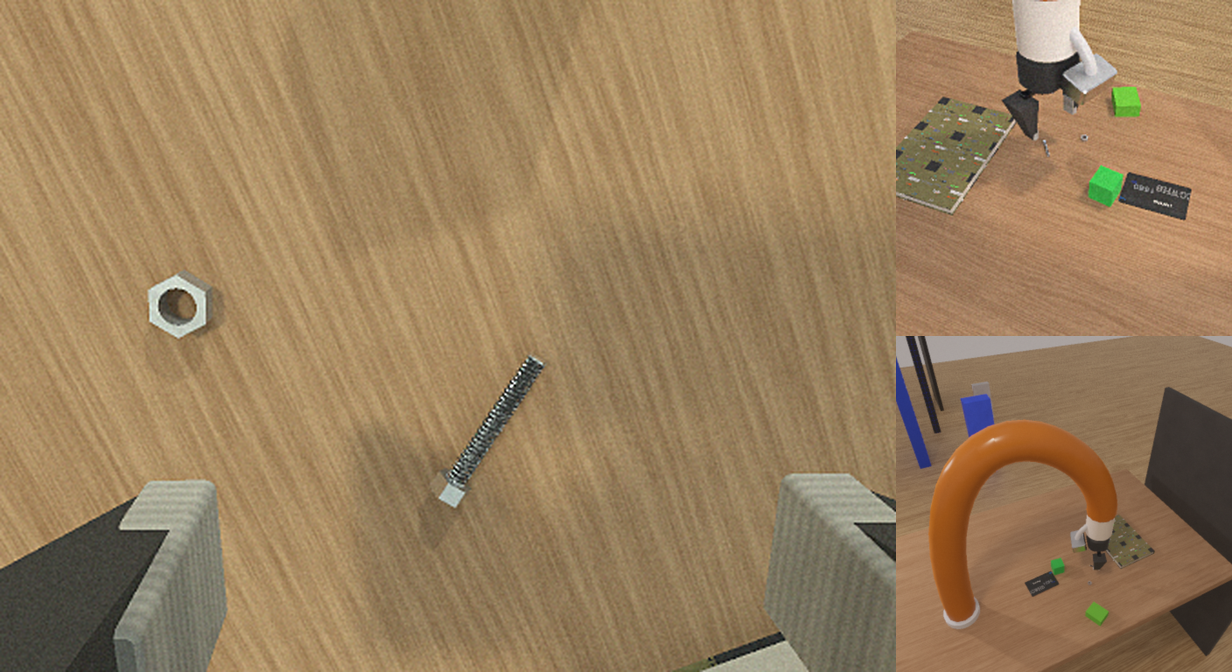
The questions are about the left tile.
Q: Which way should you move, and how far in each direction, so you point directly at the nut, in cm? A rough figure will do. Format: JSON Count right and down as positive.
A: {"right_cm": -5, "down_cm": -1}
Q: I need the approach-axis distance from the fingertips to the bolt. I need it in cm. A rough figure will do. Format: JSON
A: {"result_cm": 5}
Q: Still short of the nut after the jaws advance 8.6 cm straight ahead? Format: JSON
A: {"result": false}
